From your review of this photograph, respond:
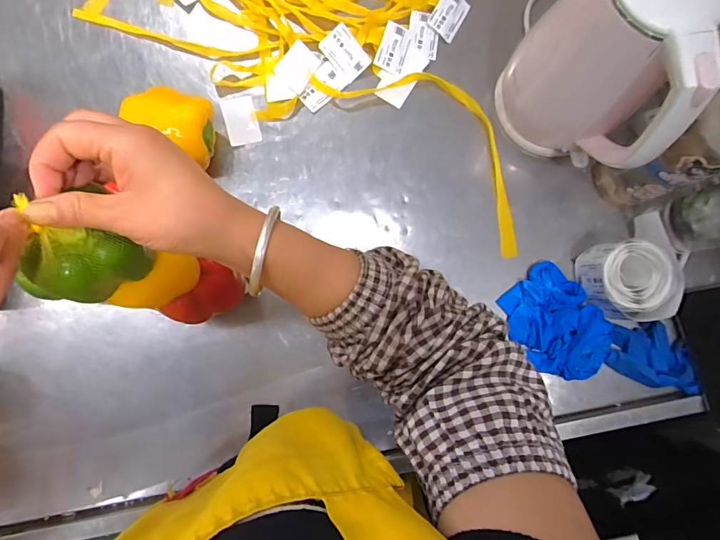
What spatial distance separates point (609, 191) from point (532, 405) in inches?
15.33

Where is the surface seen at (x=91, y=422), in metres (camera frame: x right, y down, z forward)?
(-0.322, 0.182, 0.511)

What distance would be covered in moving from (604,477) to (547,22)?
62.5cm

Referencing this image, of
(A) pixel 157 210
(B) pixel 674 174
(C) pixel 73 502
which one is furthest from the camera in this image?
(C) pixel 73 502

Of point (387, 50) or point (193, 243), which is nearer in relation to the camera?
point (193, 243)

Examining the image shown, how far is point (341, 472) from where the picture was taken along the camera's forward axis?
265 millimetres

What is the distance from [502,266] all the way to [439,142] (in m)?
0.179

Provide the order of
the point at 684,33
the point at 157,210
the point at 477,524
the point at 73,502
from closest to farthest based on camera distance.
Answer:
the point at 477,524 → the point at 157,210 → the point at 684,33 → the point at 73,502

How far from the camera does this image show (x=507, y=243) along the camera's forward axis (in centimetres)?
54.4

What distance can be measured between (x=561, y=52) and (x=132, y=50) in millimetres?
521

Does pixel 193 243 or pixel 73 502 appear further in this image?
pixel 73 502

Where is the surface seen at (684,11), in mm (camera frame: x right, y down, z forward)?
(261, -208, 344)

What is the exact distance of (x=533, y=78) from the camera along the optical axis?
1.643 ft

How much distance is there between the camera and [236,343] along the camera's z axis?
524 mm

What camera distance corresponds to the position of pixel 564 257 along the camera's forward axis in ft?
1.800

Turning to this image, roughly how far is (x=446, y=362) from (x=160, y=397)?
0.387 meters

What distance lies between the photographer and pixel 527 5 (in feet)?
1.890

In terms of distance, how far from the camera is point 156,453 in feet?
1.682

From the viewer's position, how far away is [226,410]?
1.717 ft

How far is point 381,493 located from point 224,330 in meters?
0.329

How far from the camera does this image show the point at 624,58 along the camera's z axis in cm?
39.5

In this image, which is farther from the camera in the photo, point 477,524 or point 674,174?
point 674,174

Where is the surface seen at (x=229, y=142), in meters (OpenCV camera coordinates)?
(-0.165, -0.161, 0.540)
